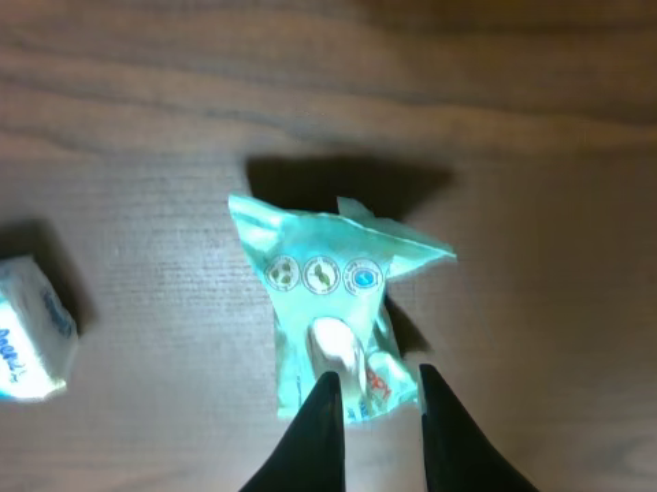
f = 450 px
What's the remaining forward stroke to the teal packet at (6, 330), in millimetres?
62 millimetres along the approach axis.
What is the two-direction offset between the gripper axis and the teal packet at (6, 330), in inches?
Shift 5.3 inches to the left and 1.0 inches down.
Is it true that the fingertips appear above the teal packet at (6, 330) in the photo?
No.
